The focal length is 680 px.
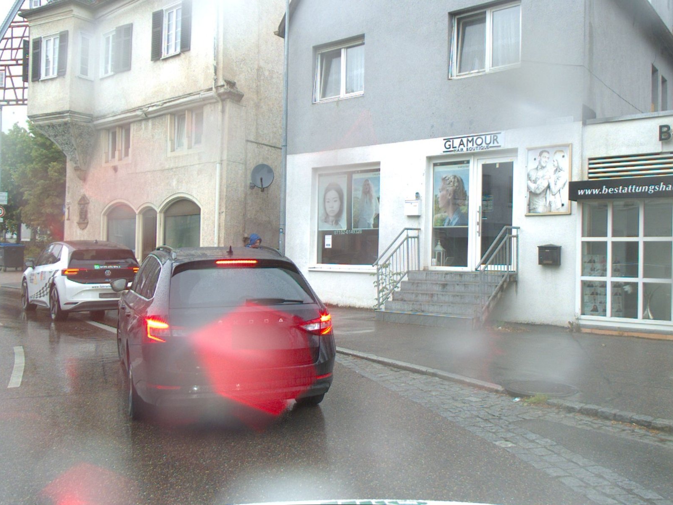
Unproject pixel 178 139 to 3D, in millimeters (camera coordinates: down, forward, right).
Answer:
(-3349, 21229, -4930)

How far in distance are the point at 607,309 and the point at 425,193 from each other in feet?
14.7

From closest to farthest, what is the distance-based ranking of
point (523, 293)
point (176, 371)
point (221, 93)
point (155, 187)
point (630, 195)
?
point (176, 371) → point (630, 195) → point (523, 293) → point (221, 93) → point (155, 187)

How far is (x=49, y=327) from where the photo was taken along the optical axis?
512 inches

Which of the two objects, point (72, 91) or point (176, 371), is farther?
point (72, 91)

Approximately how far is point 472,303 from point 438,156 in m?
3.60

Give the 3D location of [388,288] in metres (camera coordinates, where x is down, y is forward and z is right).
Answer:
(0.76, 15.25, 1.15)

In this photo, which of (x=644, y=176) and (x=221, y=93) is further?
(x=221, y=93)

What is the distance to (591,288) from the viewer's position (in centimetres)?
1224

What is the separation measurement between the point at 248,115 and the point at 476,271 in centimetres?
924

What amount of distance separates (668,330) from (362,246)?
8.85m

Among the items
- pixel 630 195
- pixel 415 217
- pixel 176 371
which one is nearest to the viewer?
pixel 176 371

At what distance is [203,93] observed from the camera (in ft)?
64.3

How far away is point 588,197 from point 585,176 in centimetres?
70

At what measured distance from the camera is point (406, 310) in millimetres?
13158

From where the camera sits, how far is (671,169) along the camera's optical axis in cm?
1171

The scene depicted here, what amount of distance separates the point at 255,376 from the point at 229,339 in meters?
0.35

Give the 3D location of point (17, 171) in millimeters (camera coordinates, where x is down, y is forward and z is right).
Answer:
(-4749, 41646, -19544)

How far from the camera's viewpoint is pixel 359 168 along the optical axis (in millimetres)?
16103

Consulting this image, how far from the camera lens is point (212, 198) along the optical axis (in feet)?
64.3

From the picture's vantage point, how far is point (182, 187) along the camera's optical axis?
67.5ft

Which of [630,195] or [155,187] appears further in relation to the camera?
[155,187]

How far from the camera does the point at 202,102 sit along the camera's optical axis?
19.8 meters
